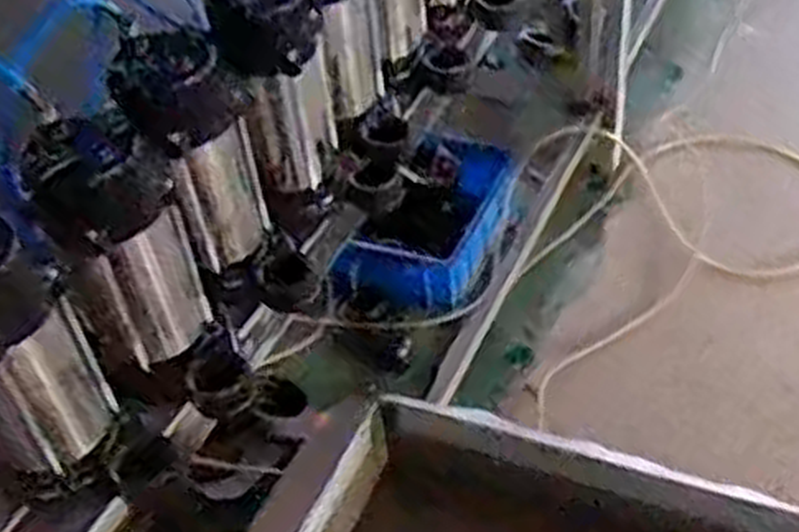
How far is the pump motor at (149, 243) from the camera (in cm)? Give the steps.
Edge pixels: (68, 116), (211, 413)
Real size ≈ 27.0 cm
Size in pixels = √((211 - 68)² + (413 - 116)²) = 330 px
Focal length ≈ 1020 px
Distance = focal length · real size / size in pixels = 1020 · 27.0 / 330 = 83.5 cm
